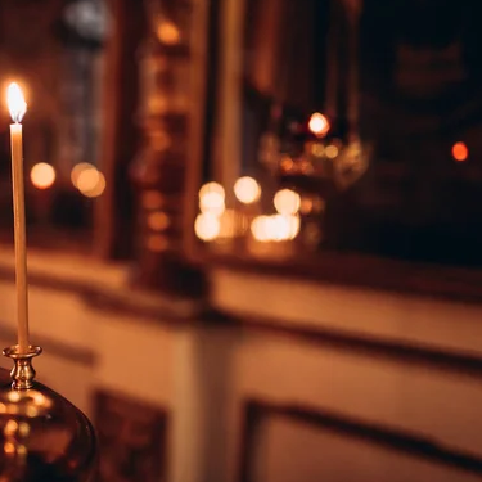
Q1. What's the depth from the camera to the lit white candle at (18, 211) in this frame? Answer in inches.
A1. 29.9 inches.

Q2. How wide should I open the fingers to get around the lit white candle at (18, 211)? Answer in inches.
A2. 0.3 inches.

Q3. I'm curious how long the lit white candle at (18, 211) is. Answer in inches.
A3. 7.1 inches.

